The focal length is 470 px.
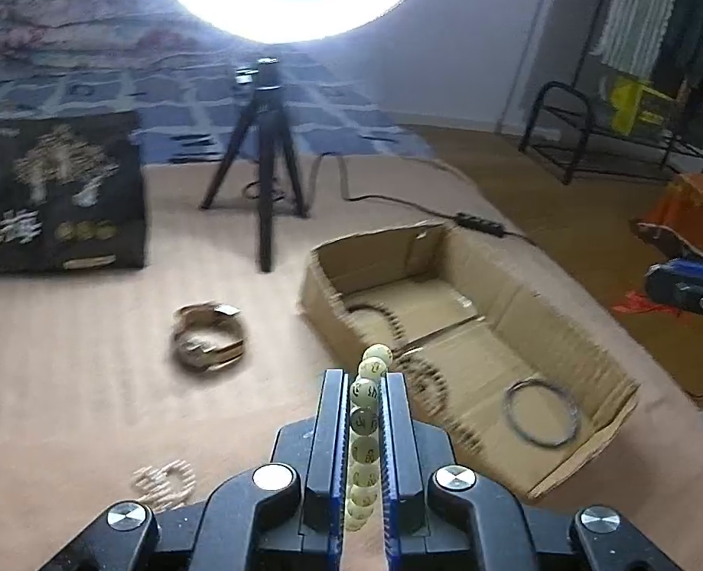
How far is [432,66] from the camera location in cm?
182.2

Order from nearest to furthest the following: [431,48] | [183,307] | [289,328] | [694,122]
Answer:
[183,307] < [289,328] < [431,48] < [694,122]

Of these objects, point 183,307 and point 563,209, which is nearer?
point 183,307

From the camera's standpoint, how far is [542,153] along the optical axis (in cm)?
197.6

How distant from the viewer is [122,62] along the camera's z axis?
0.943 m

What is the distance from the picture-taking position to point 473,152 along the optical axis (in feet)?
6.063

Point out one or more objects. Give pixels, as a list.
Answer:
- cream bead bracelet (362, 459)

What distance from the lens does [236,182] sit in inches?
22.82

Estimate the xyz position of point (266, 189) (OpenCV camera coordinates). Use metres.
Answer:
(-0.082, -0.092, 0.442)

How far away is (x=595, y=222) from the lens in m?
1.556

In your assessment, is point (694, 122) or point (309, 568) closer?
point (309, 568)

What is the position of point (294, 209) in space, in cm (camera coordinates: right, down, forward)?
(-6.7, -9.1, 55.4)

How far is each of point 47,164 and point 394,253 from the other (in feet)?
1.085

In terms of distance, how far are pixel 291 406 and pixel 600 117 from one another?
2.053 meters

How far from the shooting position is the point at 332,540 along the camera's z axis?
0.067 m

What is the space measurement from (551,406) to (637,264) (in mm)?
1282

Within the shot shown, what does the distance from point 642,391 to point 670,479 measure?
0.109 m

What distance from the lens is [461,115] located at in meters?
2.045
